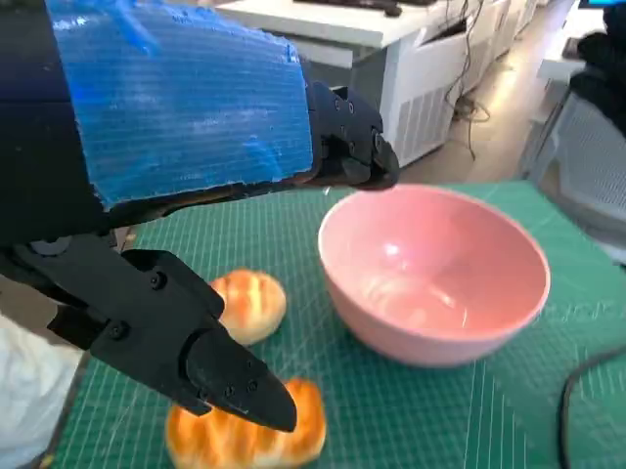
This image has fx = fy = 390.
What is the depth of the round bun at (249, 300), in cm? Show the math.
Actual size ~ 6.9 cm
Endpoints: (235, 270), (266, 336)
Apparent size = sqrt((266 - 235)**2 + (336 - 270)**2) = 73 px
Depth = focal length * actual size / apparent size = 390 * 6.9 / 73 = 36.9 cm
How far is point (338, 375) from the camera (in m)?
0.340
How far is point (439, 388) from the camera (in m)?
0.333
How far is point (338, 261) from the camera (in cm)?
36.1
